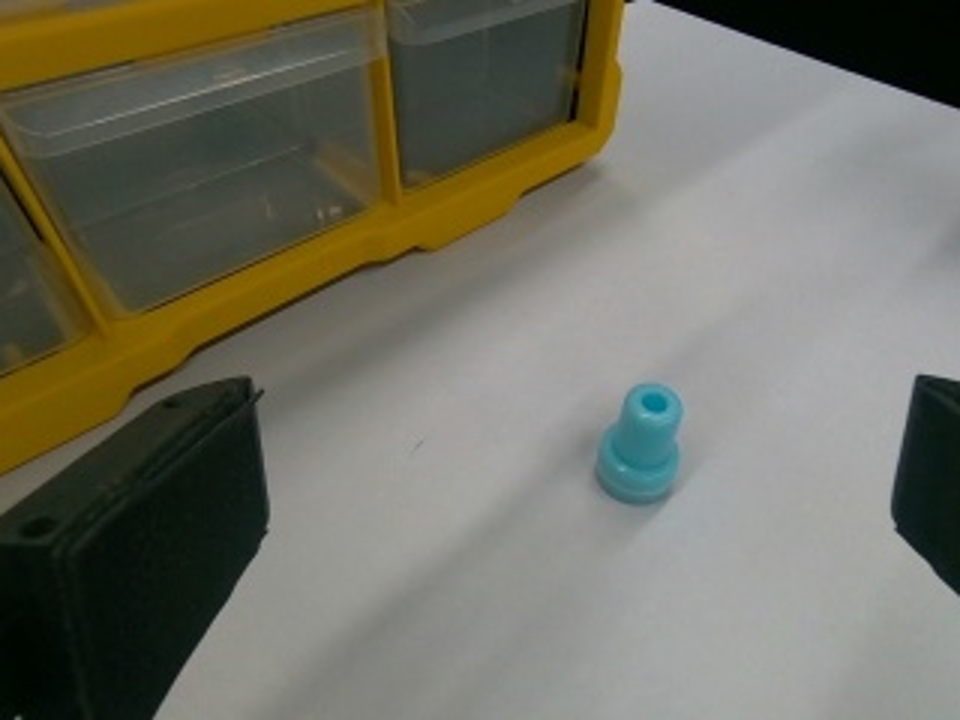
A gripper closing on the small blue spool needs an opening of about 23 mm.
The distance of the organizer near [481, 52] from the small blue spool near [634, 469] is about 182 mm.
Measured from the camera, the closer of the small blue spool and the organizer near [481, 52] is the small blue spool.
